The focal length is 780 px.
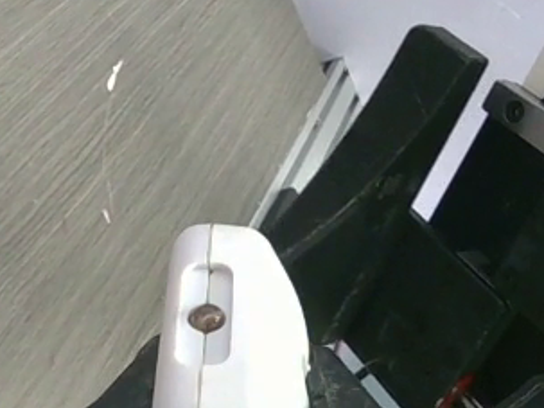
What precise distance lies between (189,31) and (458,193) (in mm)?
374

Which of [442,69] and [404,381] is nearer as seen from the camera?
[442,69]

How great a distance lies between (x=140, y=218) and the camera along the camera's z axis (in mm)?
472

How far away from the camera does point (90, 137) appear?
0.446 meters

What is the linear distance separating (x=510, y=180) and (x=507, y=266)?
24mm

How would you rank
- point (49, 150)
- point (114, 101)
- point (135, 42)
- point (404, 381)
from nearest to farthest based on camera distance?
point (404, 381) < point (49, 150) < point (114, 101) < point (135, 42)

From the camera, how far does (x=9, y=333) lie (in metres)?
0.367

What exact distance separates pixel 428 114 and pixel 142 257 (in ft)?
0.973

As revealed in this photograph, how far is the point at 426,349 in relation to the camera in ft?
0.714

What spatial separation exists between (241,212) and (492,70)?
0.312m

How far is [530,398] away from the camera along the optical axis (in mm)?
159

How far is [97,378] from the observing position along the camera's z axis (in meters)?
0.413

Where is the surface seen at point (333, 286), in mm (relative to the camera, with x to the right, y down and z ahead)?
(17, 23, 217)

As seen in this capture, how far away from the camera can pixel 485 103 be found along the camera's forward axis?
0.212 metres

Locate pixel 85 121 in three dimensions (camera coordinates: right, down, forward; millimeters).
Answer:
(-107, -47, 444)

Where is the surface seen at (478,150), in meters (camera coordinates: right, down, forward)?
(0.056, -0.014, 0.215)

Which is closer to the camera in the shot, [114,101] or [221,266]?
[221,266]

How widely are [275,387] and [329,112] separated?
658 mm

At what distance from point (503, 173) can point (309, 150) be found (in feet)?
1.591

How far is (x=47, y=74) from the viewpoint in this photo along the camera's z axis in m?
0.424

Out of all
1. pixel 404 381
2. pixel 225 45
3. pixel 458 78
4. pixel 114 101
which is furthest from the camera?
pixel 225 45

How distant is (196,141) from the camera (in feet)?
1.772

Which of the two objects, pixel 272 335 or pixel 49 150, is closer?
pixel 272 335
